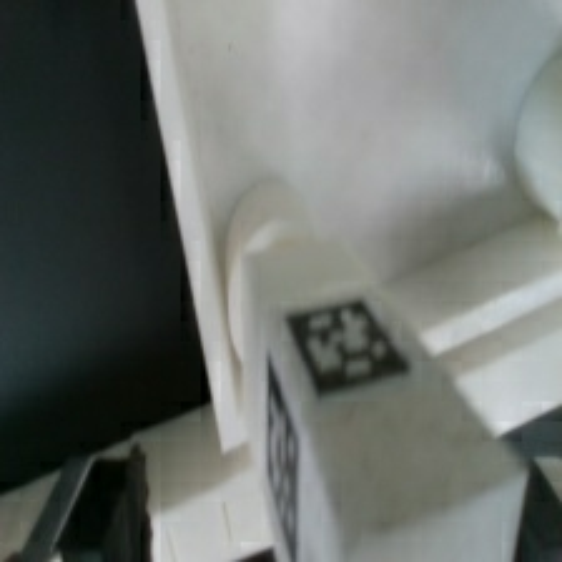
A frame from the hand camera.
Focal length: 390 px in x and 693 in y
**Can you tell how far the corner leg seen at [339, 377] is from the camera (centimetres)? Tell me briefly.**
About 7.6 cm.

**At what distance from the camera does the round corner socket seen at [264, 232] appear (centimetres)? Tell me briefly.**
It's about 12.2 cm away.

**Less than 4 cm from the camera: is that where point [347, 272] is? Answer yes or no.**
no

